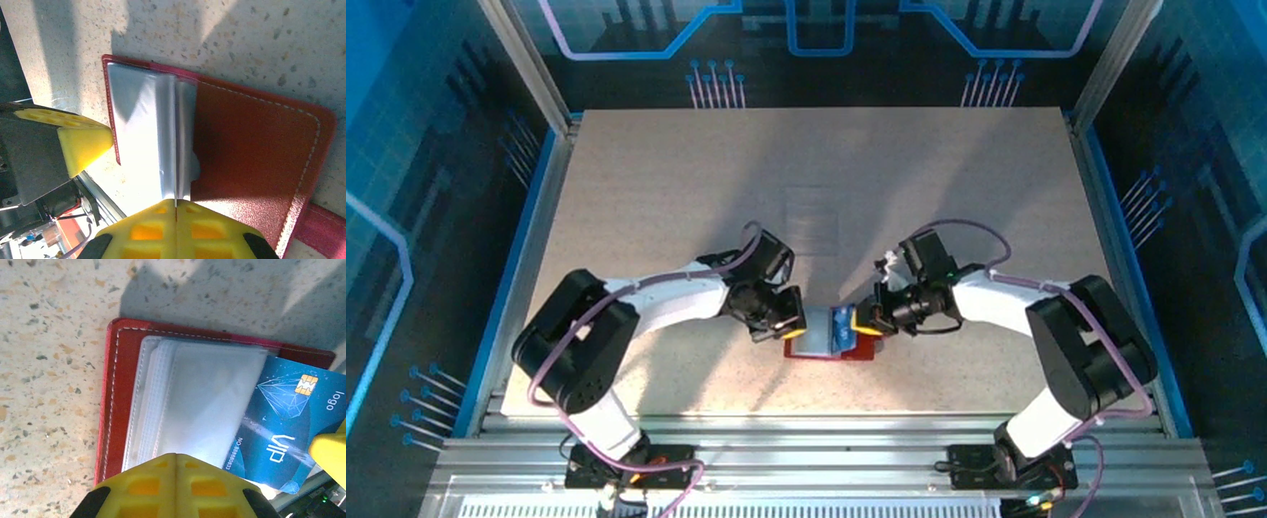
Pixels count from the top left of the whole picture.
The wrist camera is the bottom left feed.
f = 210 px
What's the horizontal offset of the blue card seen at [281, 416] from the tool tip in this view?
A) 61 mm left B) 61 mm right

B) 61 mm right

To aim straight at the blue card seen at [281, 416], how far up or down in the end effector's frame should the gripper travel?

3 mm up.

Guess how far the blue card seen at [281, 416] is from the lens.
A) 122 mm B) 240 mm

A) 122 mm

